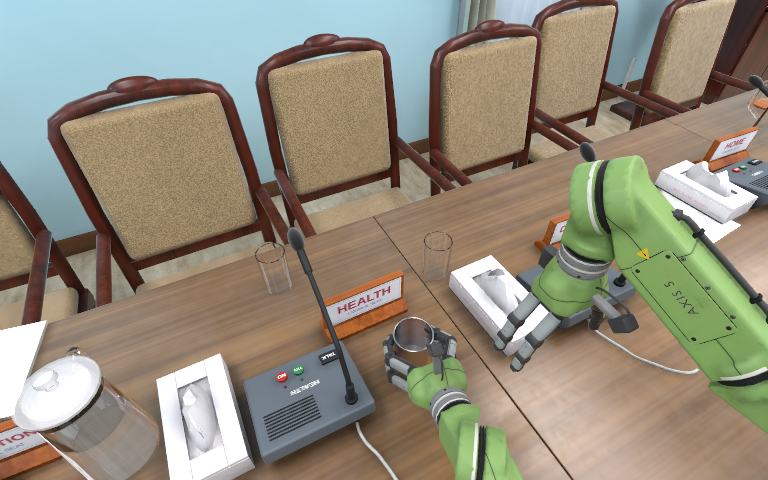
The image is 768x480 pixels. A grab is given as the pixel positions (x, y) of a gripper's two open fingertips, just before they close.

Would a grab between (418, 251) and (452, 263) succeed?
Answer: Yes

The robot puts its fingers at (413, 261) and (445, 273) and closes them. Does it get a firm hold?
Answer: No

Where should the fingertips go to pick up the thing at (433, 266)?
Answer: [[415, 253], [456, 262]]

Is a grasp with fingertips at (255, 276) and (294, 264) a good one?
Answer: Yes

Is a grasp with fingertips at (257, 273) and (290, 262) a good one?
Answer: Yes

